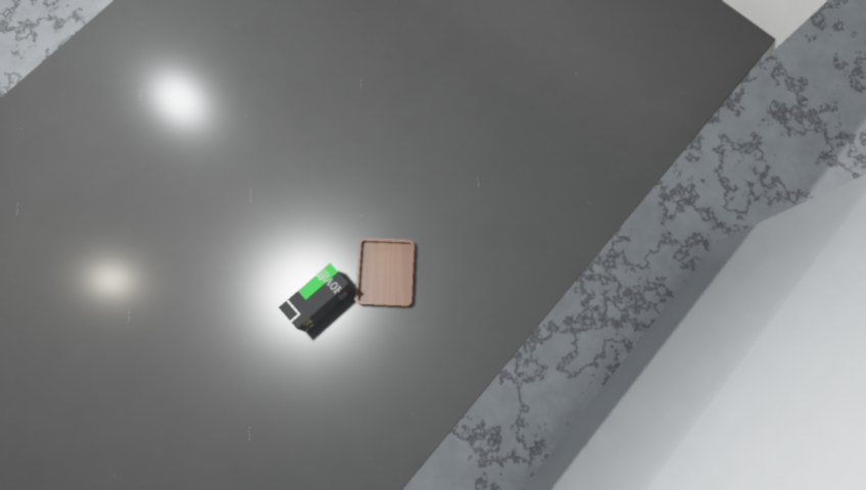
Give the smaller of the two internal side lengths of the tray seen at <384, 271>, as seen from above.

about 7.3cm

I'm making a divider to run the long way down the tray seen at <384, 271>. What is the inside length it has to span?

about 8.9cm

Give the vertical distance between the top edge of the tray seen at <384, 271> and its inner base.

about 1.0cm

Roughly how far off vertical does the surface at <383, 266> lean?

about 90 degrees

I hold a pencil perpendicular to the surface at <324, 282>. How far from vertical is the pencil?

about 0 degrees

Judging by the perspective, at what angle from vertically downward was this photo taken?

about 13 degrees

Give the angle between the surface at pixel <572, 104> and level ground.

about 0 degrees

